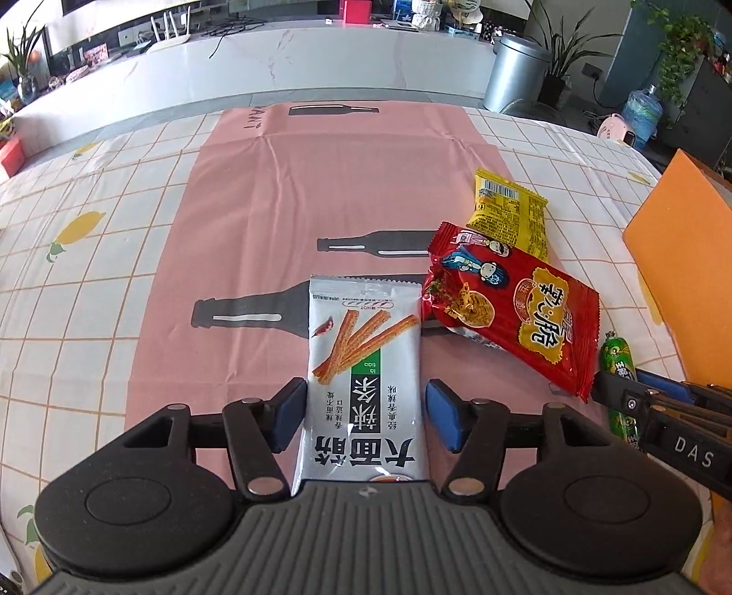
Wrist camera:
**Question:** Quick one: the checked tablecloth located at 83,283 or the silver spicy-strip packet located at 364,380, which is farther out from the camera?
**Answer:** It would be the checked tablecloth.

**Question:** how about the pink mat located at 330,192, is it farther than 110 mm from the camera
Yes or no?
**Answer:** Yes.

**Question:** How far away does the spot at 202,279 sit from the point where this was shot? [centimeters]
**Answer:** Around 21 cm.

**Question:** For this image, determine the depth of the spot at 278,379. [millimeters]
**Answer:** It's about 174 mm away.

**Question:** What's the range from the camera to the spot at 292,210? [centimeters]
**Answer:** That's 24 cm.

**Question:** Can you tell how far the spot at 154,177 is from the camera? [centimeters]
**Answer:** Roughly 26 cm from the viewpoint.

